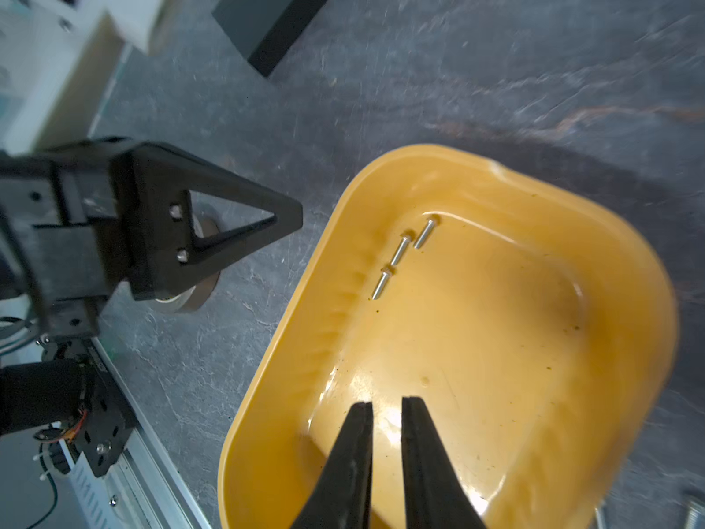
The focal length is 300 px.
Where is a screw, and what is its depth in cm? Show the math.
Position in the image: (386, 270)
Endpoints: (372, 297), (389, 268)
Span in pixels = √((389 - 372)² + (297 - 268)²) = 34 px
Actual span ≈ 2.4 cm
Distance = focal length × actual span / span in pixels = 300 × 2.4 / 34 = 21.2 cm
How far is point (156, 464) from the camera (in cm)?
28.9
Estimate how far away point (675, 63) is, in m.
0.18
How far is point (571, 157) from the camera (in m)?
0.19
